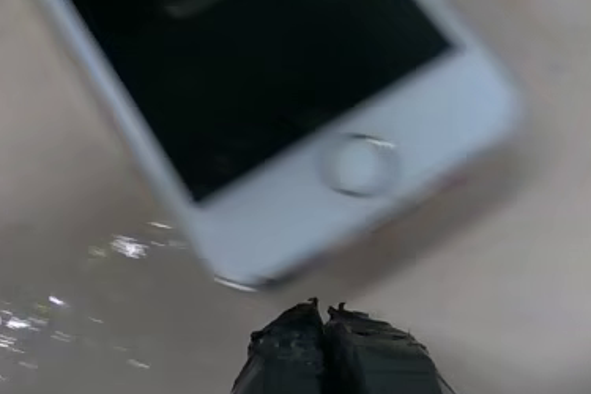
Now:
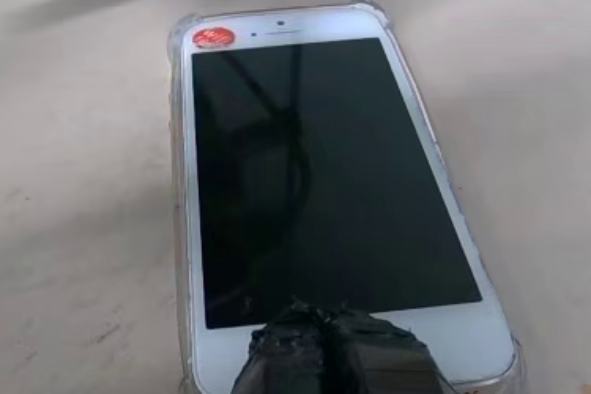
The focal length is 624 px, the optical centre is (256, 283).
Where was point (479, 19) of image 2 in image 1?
out of view
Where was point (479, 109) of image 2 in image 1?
out of view
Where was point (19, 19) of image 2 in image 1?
out of view
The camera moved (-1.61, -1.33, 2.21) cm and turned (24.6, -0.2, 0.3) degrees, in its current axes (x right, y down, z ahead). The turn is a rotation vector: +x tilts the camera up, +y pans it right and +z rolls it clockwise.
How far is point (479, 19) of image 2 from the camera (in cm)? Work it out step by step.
In image 1: out of view, so can't triangulate
Depth ≈ 16.6 cm
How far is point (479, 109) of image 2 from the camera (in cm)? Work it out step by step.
In image 1: out of view, so can't triangulate
Depth ≈ 14.5 cm
